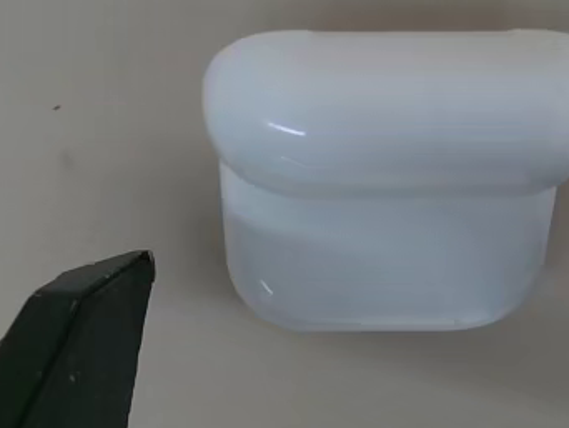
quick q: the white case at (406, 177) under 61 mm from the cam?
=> no
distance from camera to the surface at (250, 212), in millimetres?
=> approx. 100 mm
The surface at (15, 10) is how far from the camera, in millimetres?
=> approx. 100 mm
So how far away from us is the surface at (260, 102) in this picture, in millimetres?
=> approx. 80 mm
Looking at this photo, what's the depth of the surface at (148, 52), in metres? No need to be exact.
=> approx. 0.10 m
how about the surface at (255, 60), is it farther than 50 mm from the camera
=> yes
